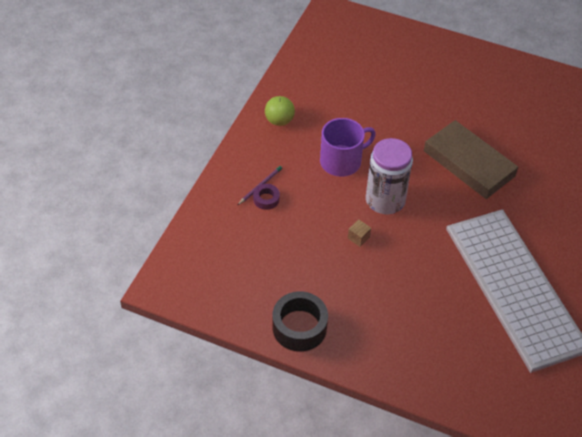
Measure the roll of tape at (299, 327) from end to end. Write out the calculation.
Actual span: about 11.4 cm
Edge pixels: (298, 350), (301, 291)
Apparent span = sqrt((301 - 298)^2 + (350 - 291)^2) = 59 px
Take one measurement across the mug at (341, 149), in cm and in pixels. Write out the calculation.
Actual span: about 12.3 cm
Edge pixels: (331, 174), (353, 121)
Apparent span = sqrt((353 - 331)^2 + (174 - 121)^2) = 57 px
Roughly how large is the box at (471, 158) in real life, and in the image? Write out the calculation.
Actual span: about 18.8 cm
Edge pixels: (437, 132), (504, 184)
Apparent span = sqrt((504 - 437)^2 + (184 - 132)^2) = 85 px
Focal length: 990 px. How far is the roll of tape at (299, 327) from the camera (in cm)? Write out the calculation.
Depth = focal length * actual span / apparent span = 990 * 11.4 / 59 = 191.3 cm
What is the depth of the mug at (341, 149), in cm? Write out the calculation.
Depth = focal length * actual span / apparent span = 990 * 12.3 / 57 = 213.6 cm
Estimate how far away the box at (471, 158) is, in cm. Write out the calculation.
Depth = focal length * actual span / apparent span = 990 * 18.8 / 85 = 219.0 cm
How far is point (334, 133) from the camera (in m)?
2.154
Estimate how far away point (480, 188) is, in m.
2.100
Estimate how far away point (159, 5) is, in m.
3.438
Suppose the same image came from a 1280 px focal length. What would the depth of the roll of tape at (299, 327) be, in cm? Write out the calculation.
Depth = focal length * actual span / apparent span = 1280 * 11.4 / 59 = 247.3 cm
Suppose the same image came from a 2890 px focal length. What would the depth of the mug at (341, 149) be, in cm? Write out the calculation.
Depth = focal length * actual span / apparent span = 2890 * 12.3 / 57 = 623.6 cm
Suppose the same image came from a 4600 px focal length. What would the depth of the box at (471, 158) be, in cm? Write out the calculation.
Depth = focal length * actual span / apparent span = 4600 * 18.8 / 85 = 1017.4 cm
